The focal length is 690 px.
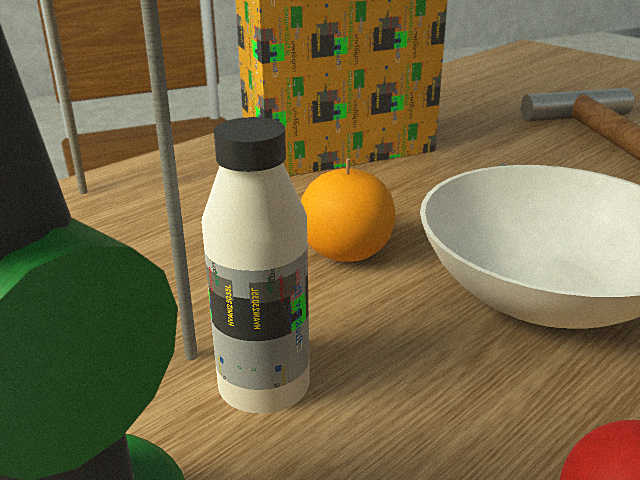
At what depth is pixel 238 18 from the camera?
0.56m

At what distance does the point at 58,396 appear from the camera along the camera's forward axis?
18.1 cm

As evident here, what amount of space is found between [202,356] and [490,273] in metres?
0.16

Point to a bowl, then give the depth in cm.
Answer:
[541,242], 46.8 cm

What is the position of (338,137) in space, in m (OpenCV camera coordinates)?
(0.016, -0.087, 0.585)

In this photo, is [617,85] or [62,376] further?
[617,85]

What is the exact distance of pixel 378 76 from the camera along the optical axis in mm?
573

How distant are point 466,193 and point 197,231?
0.19 meters

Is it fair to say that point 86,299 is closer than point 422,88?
Yes

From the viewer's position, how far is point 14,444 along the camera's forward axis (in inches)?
6.87

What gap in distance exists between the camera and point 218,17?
376.0cm

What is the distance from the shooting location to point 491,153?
627 millimetres

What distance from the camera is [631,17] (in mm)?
4866

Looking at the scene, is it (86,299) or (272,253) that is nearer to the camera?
(86,299)

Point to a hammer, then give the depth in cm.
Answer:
(590, 113), 66.3 cm

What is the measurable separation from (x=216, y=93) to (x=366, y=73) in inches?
54.10

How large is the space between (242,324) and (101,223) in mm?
242

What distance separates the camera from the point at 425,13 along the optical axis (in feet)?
1.85

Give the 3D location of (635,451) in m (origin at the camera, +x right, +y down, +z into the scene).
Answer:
(0.111, 0.074, 0.243)
